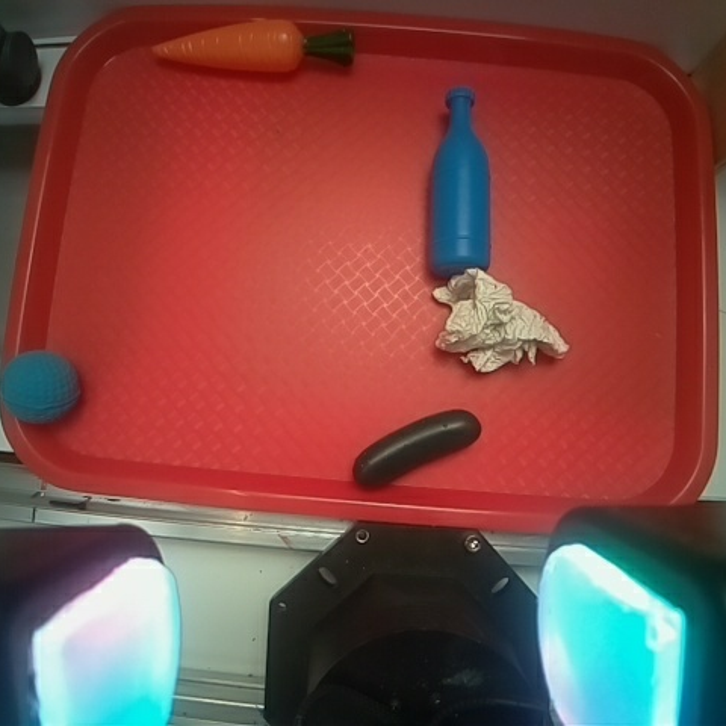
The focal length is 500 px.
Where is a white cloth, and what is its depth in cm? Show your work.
Position in the image: (490, 325)
Edge pixels: (435, 293), (535, 356)
Apparent span = sqrt((535 - 435)**2 + (356 - 293)**2) = 118 px
Physical span ~ 6.8 cm
Distance = focal length * physical span / apparent span = 500 * 6.8 / 118 = 28.8 cm
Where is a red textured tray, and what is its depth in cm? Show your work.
Position in the image: (221, 260)
Edge pixels: (24, 241), (714, 292)
Apparent span = sqrt((714 - 24)**2 + (292 - 241)**2) = 692 px
Physical span ~ 41.9 cm
Distance = focal length * physical span / apparent span = 500 * 41.9 / 692 = 30.3 cm
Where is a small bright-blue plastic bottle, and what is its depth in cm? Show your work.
Position in the image: (460, 177)
Edge pixels: (433, 183), (489, 183)
Apparent span = 489 - 433 = 56 px
Physical span ~ 3.2 cm
Distance = focal length * physical span / apparent span = 500 * 3.2 / 56 = 28.6 cm
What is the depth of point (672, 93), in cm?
30.1
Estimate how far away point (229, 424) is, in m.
0.295
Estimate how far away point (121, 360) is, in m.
0.300
